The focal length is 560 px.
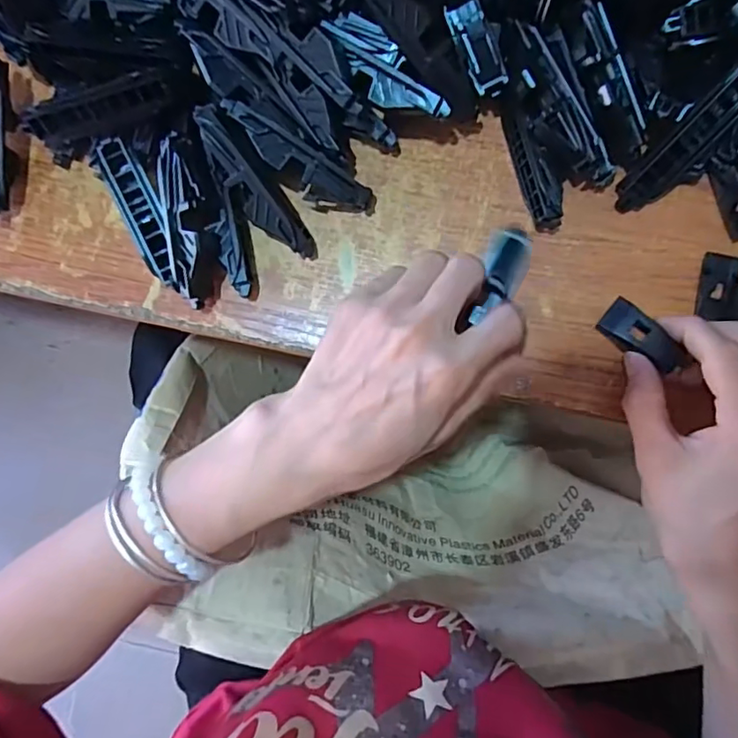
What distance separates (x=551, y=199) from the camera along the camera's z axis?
277mm

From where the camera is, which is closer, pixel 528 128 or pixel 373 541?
pixel 528 128

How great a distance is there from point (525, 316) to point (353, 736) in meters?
0.214

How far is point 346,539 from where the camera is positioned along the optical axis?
0.387m

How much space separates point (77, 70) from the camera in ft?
0.970

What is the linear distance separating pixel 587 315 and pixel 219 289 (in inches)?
7.66

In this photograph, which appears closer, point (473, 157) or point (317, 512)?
point (473, 157)

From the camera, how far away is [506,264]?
278mm

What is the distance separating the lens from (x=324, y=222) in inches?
11.86

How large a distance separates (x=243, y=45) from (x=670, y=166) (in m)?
0.214

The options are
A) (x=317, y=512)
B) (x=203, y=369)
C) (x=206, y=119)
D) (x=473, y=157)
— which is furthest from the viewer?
(x=203, y=369)

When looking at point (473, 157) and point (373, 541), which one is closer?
point (473, 157)

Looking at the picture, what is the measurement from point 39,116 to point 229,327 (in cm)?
13.5

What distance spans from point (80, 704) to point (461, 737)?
887 mm

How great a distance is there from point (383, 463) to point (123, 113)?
0.215m

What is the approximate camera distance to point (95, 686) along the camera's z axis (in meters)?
0.916

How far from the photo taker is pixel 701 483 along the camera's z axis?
8.81 inches

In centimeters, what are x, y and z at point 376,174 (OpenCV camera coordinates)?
(0.4, -10.4, 29.9)

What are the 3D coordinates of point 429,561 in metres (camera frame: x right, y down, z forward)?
(0.047, 0.147, 0.427)

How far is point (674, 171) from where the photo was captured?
27.3 centimetres

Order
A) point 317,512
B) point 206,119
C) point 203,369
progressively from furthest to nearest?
point 203,369 > point 317,512 > point 206,119

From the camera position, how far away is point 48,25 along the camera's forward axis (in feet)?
0.914

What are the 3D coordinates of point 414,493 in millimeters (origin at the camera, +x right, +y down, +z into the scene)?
(40, 108, 482)
